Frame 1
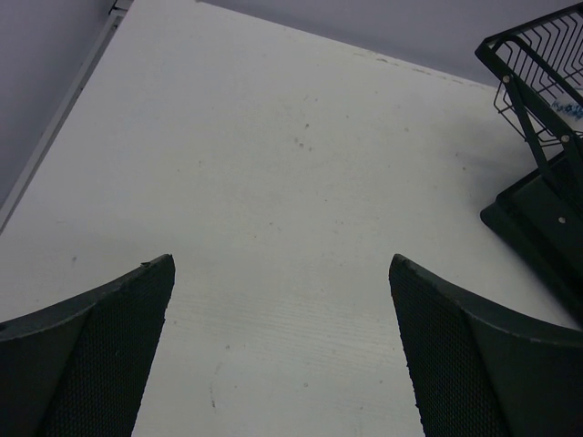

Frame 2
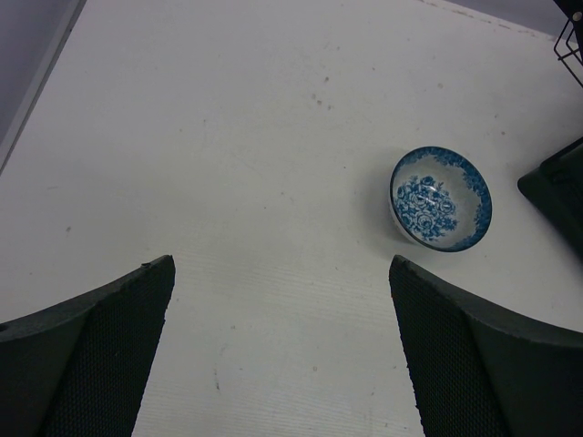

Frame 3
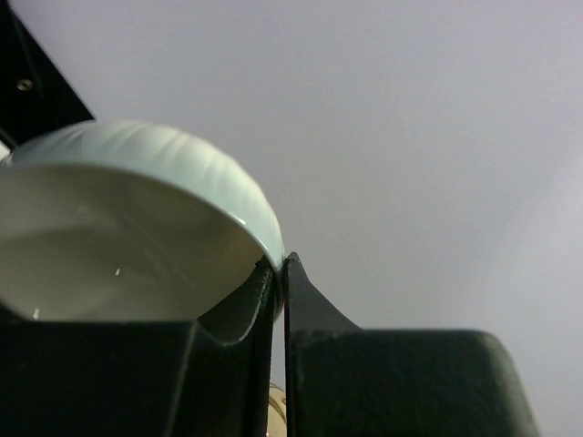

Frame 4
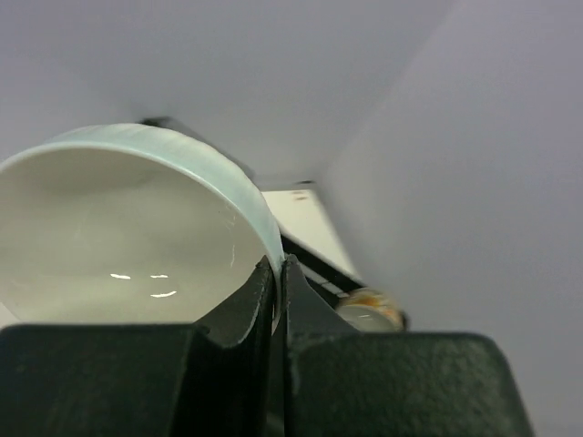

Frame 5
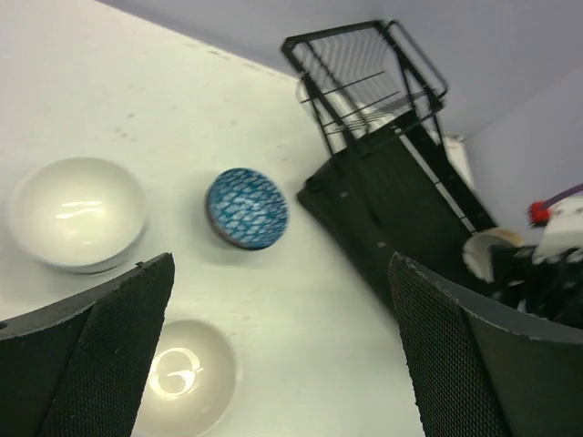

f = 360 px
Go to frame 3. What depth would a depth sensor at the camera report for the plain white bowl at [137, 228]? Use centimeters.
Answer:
15.8 cm
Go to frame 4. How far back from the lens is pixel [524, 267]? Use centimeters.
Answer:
57.4 cm
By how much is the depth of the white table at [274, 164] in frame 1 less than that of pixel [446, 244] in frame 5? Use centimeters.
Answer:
22.8 cm
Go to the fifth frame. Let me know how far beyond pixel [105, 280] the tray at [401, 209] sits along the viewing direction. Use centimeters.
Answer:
25.4 cm
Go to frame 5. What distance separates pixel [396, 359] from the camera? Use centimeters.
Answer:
58.9 cm
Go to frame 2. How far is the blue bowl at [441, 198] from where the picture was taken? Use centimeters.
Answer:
41.8 cm
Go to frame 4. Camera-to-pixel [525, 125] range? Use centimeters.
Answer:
55.2 cm
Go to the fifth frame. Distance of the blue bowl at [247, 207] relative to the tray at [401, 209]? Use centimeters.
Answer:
31.2 cm
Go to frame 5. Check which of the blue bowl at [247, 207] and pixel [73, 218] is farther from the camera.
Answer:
The blue bowl at [247, 207]
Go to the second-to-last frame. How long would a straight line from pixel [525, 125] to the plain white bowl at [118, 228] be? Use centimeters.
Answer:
60.7 cm
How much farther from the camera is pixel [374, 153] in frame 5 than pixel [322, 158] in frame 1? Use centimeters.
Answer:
19.9 cm
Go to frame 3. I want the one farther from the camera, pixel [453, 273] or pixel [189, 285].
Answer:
Pixel [453, 273]
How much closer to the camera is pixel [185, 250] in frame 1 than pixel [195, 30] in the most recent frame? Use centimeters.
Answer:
22.6 cm
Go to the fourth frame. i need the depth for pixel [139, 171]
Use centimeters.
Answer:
14.9 cm
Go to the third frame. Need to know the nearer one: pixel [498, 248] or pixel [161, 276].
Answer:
Pixel [161, 276]
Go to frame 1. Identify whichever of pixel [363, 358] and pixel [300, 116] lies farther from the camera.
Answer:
Pixel [300, 116]
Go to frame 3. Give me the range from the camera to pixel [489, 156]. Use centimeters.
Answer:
44.0 cm
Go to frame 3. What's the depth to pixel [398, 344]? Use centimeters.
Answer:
3.4 cm
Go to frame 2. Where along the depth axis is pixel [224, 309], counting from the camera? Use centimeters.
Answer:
35.5 cm
